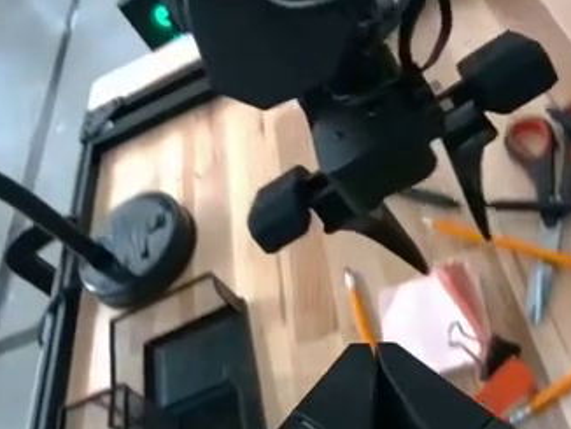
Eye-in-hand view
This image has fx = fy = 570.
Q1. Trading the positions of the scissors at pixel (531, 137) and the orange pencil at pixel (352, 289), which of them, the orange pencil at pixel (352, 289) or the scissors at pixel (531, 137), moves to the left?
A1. the scissors

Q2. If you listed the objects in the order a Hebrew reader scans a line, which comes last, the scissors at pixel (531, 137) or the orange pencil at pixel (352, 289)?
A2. the orange pencil

